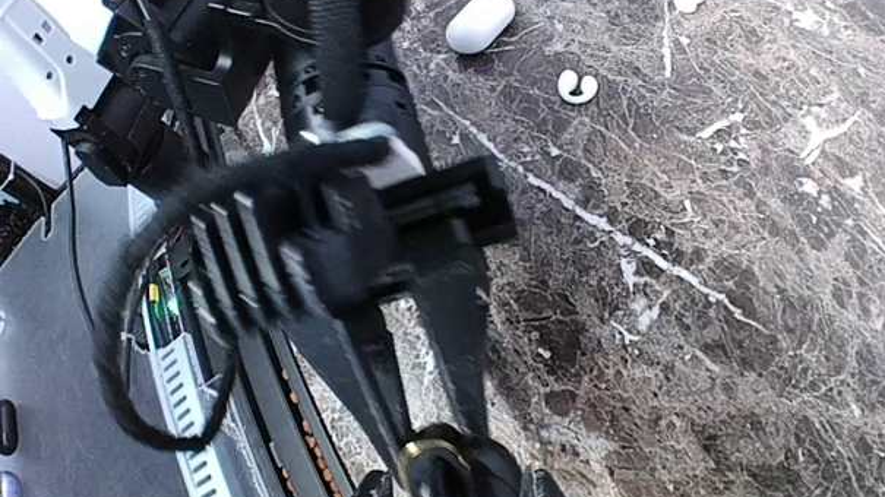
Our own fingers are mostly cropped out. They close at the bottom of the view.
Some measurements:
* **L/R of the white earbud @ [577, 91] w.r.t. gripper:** right
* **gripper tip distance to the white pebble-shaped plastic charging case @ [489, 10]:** 36.2 cm
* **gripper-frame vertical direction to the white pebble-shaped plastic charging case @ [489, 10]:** up
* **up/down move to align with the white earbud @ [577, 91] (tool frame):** up 3.6 cm
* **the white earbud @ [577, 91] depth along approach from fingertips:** 28.2 cm
